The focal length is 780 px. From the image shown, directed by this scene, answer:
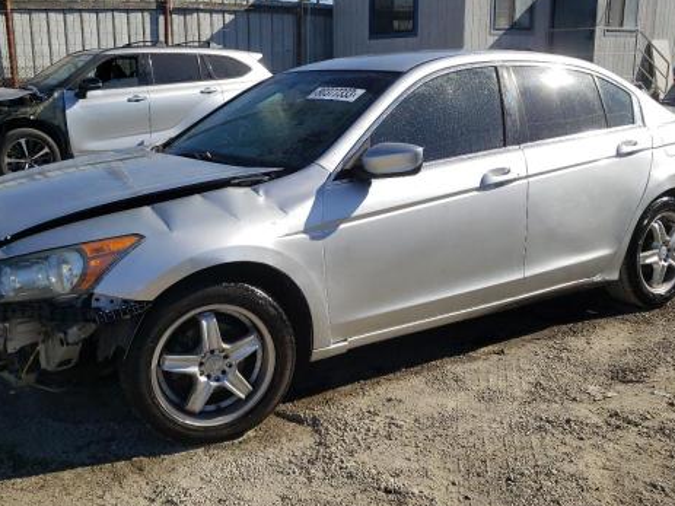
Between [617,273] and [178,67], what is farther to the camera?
[178,67]

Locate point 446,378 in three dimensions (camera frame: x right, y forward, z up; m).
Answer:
(0.57, 4.12, -0.65)

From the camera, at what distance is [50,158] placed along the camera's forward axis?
9271 millimetres

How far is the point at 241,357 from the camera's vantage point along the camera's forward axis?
131 inches

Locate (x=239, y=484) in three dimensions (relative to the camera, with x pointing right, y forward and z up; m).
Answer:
(-0.39, 3.10, -0.92)

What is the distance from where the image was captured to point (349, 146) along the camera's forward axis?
12.0 ft

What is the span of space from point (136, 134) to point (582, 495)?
7798mm

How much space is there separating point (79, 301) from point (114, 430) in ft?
2.66

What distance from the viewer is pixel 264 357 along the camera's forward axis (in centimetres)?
341

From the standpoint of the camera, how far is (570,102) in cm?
459

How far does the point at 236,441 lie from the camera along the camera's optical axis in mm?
3437

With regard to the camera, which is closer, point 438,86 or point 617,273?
point 438,86

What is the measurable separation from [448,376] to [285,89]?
73.0 inches

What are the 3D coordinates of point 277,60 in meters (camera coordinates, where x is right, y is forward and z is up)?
(-1.27, 16.40, 4.07)

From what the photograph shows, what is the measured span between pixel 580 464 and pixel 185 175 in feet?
6.99

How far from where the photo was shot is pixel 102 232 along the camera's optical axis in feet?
10.2

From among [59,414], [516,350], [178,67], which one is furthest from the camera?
[178,67]

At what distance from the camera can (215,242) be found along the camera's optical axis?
10.4ft

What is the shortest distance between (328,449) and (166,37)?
1218 centimetres

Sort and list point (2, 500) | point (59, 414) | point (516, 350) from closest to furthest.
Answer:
point (2, 500)
point (59, 414)
point (516, 350)

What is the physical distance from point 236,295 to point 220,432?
2.01ft

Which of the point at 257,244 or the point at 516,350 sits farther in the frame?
the point at 516,350

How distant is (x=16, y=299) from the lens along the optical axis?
9.78 feet
